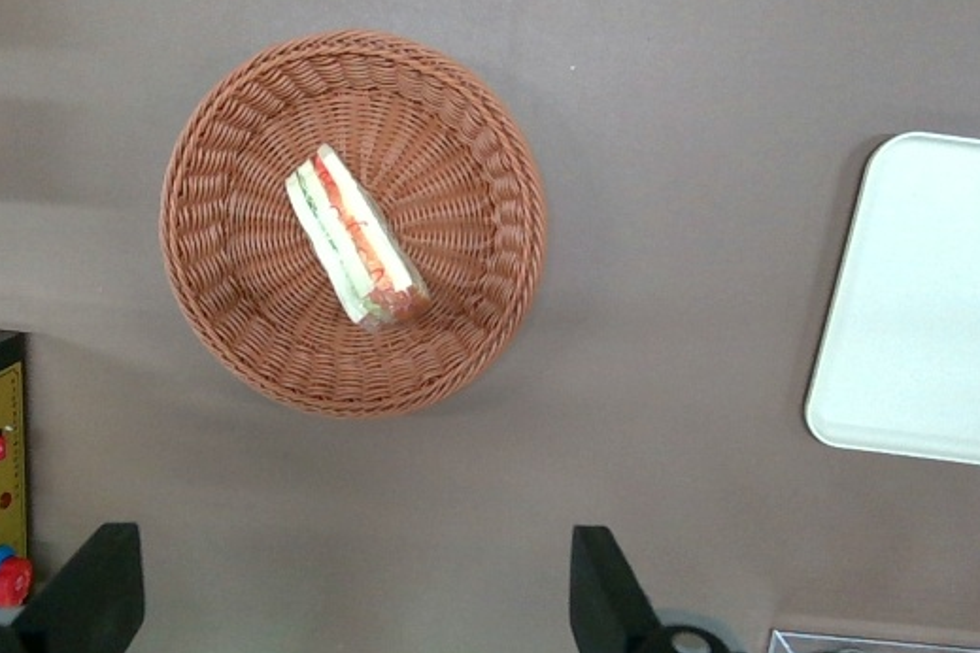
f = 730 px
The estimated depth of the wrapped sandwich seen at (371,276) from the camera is 19.5 inches.
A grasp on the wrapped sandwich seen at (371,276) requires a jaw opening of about 2.1 inches.
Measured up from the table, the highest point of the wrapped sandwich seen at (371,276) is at 5.1 inches.
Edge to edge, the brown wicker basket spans 11.5 inches.
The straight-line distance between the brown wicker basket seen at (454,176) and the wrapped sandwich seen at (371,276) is 5.4 inches.
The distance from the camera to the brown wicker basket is 23.1 inches.
